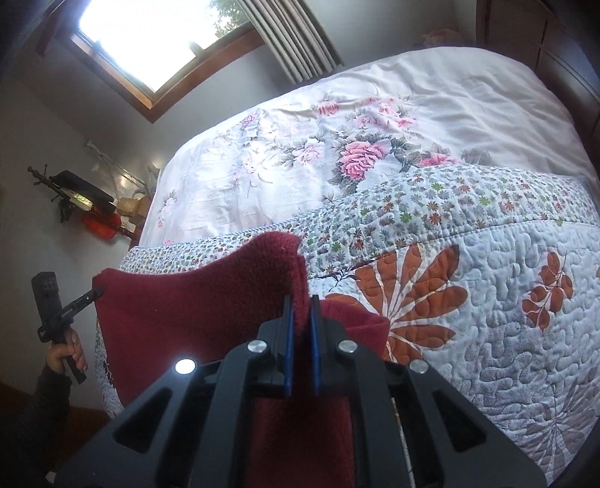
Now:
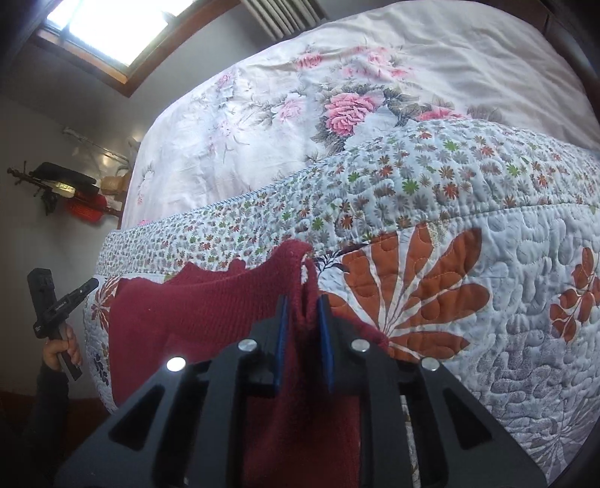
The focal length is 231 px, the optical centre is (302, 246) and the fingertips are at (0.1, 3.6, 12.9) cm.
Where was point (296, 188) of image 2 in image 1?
[317, 221]
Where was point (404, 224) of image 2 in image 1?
[401, 244]
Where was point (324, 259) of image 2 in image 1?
[341, 273]
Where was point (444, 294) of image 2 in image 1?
[432, 295]
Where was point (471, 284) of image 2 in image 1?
[452, 287]
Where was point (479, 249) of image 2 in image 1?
[457, 260]
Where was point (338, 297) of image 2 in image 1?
[352, 297]
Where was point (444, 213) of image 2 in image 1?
[430, 235]
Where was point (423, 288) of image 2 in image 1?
[415, 290]
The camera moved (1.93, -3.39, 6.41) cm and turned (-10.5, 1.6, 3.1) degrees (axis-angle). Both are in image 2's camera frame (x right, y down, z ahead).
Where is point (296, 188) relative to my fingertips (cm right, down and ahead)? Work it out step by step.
In image 1: (317, 221)
Lens distortion: too large to triangulate
Depth by eye ≈ 30.3 cm
Right of the camera ≈ -0.8 cm
Down from the camera ≈ -7.9 cm
Offset = (right, down, depth) - fingertips = (-0.8, -7.9, 30.3) - (0.1, 3.6, 12.9) = (-0.9, -11.5, 17.4) cm
Is that point where the fingertips would close? no
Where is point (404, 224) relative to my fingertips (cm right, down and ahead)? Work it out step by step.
In image 1: (401, 244)
Lens distortion: small
With the camera's turn undone = (401, 244) rotated by (10.5, -1.6, -3.1) degrees = (394, 196)
Parallax in y = 196 - 224 = -28 px
Pixels from centre = 196 - 246 = -50 px
Depth = (focal length * move down - pixels from centre * move ahead) / parallax = (231 * (-3.39) - (-50) * 6.41) / (-28) = (-783.09 - (-320.5)) / (-28) = -462.59 / (-28) = 16.5 cm
Right of the camera ≈ 7.9 cm
Down from the camera ≈ -1.7 cm
Offset = (right, down, depth) - fingertips = (7.9, -1.7, 16.5) - (0.1, 3.6, 12.9) = (7.8, -5.3, 3.6) cm
Is that point where the fingertips would close? no
